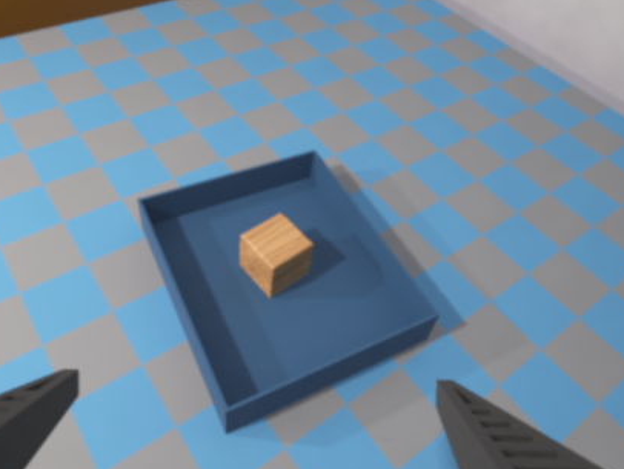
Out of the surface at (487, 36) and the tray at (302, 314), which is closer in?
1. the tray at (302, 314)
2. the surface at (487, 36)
1.
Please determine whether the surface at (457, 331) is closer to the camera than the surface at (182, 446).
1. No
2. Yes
1.
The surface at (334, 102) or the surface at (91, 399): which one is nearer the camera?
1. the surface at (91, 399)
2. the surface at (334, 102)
1.
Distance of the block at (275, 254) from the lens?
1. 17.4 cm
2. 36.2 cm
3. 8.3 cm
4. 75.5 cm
2.
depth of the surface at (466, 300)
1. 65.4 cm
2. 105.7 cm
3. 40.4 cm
3.
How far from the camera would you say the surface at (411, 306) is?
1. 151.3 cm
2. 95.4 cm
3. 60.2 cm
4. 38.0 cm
4.
